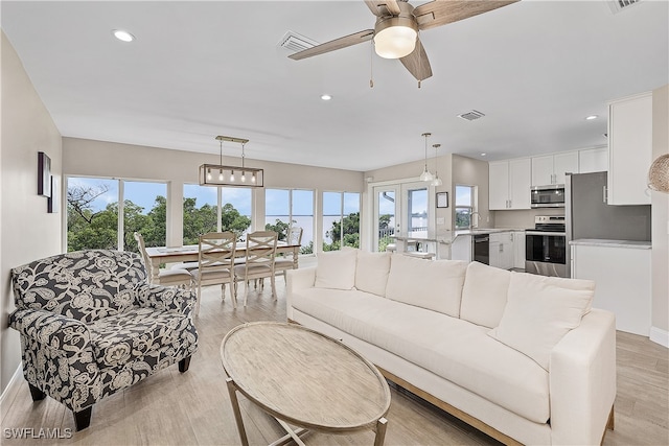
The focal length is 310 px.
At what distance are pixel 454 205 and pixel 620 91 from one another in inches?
126

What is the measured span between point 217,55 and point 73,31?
90cm

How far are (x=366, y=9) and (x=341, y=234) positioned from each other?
6.39 meters

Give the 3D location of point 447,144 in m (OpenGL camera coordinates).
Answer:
(1.91, 1.32, -5.26)

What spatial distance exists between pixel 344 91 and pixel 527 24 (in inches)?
61.2

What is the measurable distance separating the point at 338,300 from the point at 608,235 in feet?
12.2

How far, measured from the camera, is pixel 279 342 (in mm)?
1958

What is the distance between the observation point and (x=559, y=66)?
2.55 metres

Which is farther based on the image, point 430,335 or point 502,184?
point 502,184

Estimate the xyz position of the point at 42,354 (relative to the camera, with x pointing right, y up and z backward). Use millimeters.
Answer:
(-1733, -781, -1848)

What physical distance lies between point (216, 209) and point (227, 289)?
172 centimetres

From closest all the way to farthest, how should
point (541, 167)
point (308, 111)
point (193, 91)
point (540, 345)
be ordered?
point (540, 345) < point (193, 91) < point (308, 111) < point (541, 167)

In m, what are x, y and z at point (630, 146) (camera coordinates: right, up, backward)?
(3.13, 0.81, -3.29)

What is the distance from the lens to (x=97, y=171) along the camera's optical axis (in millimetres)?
4934

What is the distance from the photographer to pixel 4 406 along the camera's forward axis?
200 centimetres

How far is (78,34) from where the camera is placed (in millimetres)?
2119

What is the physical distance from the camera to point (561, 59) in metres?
2.44

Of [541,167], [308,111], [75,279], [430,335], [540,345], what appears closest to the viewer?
[540,345]

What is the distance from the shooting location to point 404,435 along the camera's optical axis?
176 cm

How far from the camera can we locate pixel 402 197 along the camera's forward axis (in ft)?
23.8

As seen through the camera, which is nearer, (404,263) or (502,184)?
(404,263)

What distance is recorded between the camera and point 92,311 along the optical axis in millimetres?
2334

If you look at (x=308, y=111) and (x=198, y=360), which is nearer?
(x=198, y=360)
